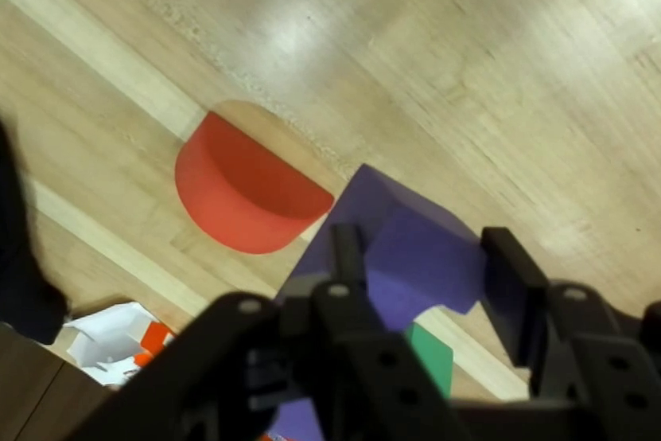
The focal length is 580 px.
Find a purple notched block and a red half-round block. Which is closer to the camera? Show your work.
Purple notched block: pixel (425, 259), depth ≈ 16.1 cm
Red half-round block: pixel (252, 201), depth ≈ 27.4 cm
Compare the depths: 16.1 < 27.4
Answer: purple notched block
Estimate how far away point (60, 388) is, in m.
2.441
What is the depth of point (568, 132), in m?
0.254
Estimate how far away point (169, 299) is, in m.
0.415
